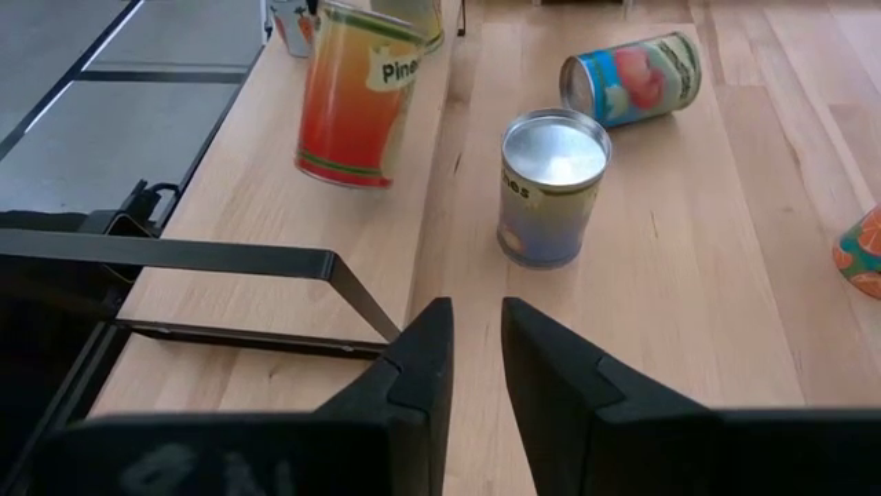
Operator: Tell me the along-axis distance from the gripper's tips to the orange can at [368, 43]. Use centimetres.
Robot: 17 cm
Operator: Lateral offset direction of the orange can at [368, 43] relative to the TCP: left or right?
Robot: left
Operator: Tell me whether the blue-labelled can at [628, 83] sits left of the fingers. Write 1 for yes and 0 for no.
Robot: 0
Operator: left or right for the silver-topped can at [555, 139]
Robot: right
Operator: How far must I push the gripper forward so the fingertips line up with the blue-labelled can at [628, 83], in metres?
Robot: 0.28 m
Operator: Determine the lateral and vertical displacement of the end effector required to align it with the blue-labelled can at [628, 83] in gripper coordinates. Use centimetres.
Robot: 14 cm to the right and 5 cm up
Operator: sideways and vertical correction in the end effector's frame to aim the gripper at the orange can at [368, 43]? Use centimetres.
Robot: 5 cm to the left and 8 cm up
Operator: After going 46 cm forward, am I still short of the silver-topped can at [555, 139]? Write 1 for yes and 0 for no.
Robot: 0
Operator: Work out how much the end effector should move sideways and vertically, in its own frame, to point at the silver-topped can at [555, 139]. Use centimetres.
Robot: 6 cm to the right and 2 cm up
